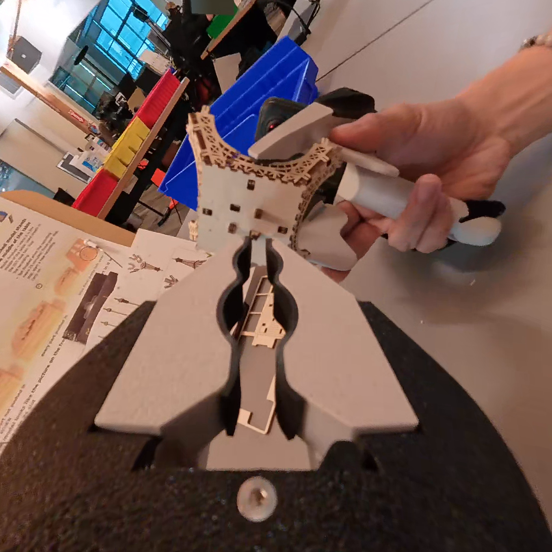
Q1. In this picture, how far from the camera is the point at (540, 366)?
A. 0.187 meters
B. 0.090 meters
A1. A.

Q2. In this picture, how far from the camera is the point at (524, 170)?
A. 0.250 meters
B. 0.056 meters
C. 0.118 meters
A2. A.

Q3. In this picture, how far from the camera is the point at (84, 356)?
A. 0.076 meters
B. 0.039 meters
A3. A.

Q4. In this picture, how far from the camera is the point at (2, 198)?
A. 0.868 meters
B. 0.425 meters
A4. B.

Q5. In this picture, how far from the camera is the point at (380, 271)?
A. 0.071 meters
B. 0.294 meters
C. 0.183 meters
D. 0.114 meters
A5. B.

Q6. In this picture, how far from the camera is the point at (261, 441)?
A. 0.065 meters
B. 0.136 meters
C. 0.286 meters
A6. C.

